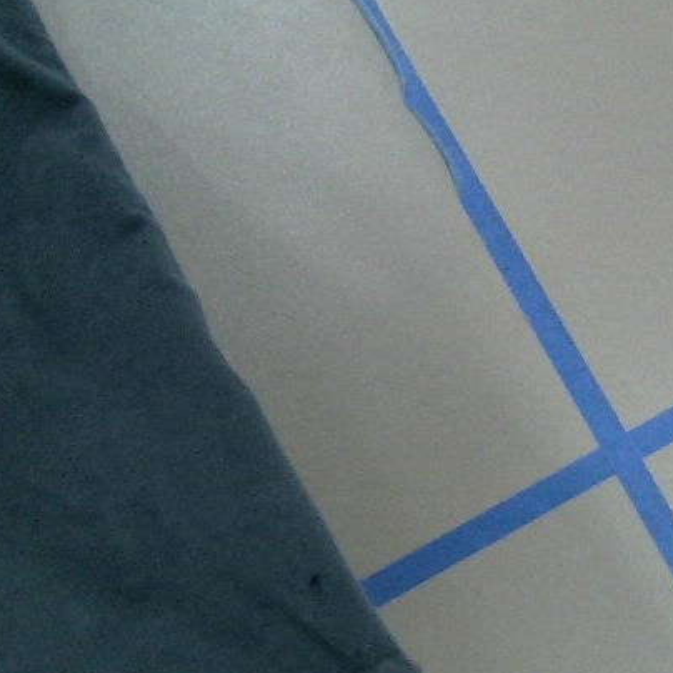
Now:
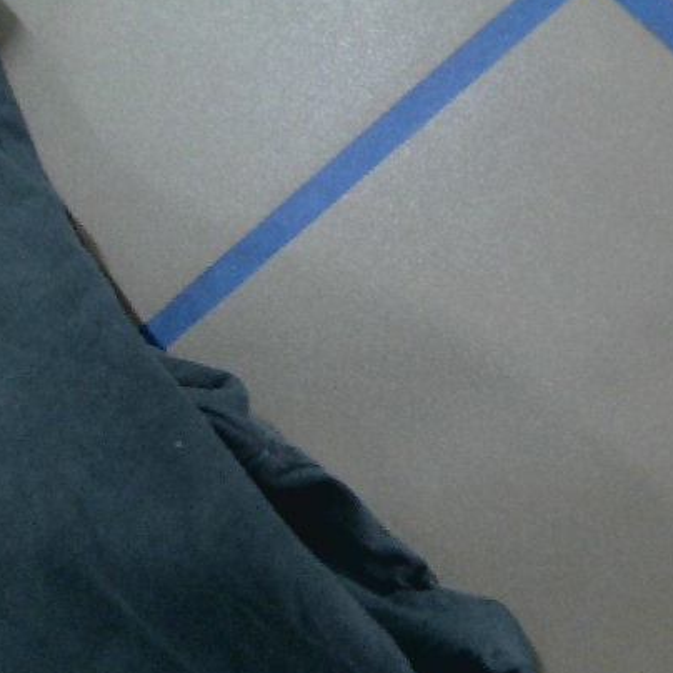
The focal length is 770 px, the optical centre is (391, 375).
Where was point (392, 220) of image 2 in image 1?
out of view
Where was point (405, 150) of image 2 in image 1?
out of view
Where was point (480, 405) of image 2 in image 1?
out of view
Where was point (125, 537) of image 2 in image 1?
out of view
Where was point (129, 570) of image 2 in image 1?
out of view
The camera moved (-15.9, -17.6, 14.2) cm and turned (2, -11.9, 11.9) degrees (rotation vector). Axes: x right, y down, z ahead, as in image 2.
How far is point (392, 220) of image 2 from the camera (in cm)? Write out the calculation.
Same point in image 1: out of view, so can't triangulate
Depth ≈ 20.0 cm
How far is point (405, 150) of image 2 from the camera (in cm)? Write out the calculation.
Same point in image 1: out of view, so can't triangulate
Depth ≈ 20.3 cm
